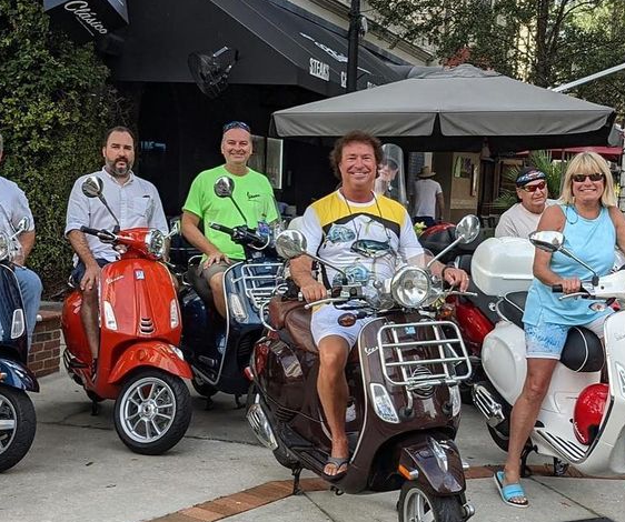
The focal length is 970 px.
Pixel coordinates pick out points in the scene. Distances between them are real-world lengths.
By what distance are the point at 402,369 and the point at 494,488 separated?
5.59 ft

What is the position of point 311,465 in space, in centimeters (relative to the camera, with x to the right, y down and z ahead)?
(0, 95, 446)

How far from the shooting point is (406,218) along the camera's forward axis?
4.72 metres

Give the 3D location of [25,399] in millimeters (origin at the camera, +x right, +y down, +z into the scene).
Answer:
(-1553, 749, 5227)

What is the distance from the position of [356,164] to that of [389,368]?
107cm

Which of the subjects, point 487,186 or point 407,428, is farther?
point 487,186

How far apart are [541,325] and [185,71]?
21.6ft

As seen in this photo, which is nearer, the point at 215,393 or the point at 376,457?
the point at 376,457

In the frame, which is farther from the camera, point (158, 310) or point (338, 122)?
point (338, 122)

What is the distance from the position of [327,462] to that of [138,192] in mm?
2711

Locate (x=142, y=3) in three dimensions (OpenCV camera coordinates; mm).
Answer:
(-1860, -2821, 10709)

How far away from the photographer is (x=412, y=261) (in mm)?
4543

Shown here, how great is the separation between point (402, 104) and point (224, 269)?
8.97ft

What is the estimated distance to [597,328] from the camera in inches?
190

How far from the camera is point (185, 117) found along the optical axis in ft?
40.9

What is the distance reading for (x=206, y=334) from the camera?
645cm

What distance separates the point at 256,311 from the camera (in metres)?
6.08

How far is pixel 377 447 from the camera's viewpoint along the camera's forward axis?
3.98 meters

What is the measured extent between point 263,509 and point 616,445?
1718 mm

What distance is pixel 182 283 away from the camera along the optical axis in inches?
272

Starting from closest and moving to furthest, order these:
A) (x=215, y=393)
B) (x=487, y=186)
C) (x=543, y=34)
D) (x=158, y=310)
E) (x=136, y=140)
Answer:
(x=158, y=310)
(x=215, y=393)
(x=136, y=140)
(x=543, y=34)
(x=487, y=186)

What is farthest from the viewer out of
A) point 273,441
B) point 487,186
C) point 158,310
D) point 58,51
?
point 487,186

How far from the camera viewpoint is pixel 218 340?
250 inches
